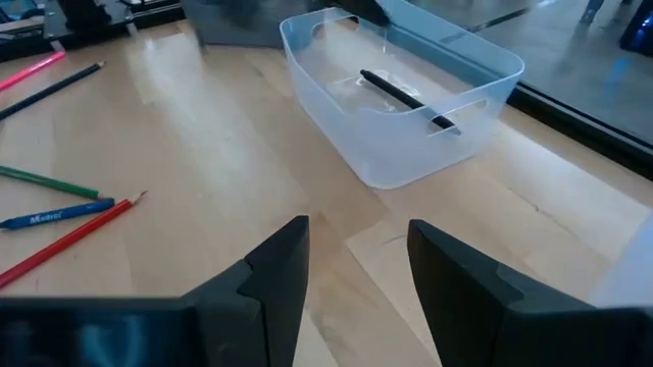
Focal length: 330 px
1. How far should you strafe to line up with the blue crayon?
left 22.2 centimeters
2. How far do the fingertips need to slide left or right to match up with the green stick?
left 22.0 centimeters
3. Going 28 centimeters along the direction the fingers point: short of the blue crayon still? (yes/no)
no
4. Give me the depth of the green stick.
roughly 28.4 centimeters
